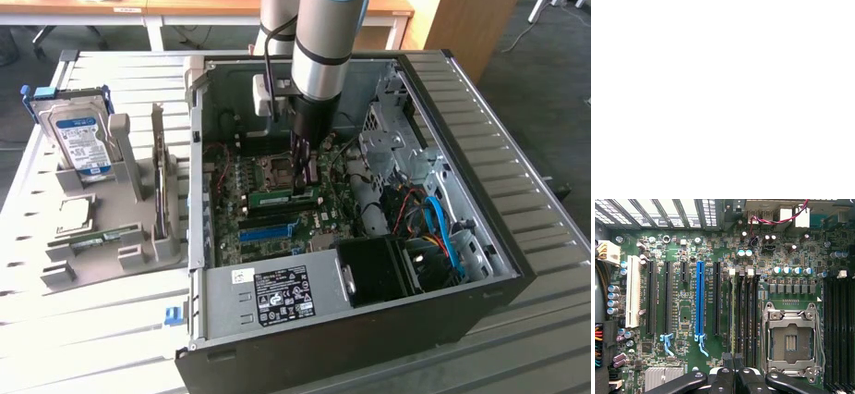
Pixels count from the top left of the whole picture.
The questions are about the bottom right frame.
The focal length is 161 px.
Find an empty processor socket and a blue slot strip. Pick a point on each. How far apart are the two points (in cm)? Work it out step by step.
Empty processor socket: at (792, 341), depth ≈ 20.2 cm
Blue slot strip: at (700, 297), depth ≈ 19.7 cm
Offset in the image plane ≈ 12.9 cm
Depth offset = 20.2 − 19.7 = 0.5 cm
Distance = √(offset in the image plane² + depth offset²) = √(12.9² + 0.5²) = 12.9 cm
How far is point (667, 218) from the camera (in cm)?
18.0
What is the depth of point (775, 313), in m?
0.201
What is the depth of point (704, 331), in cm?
20.3
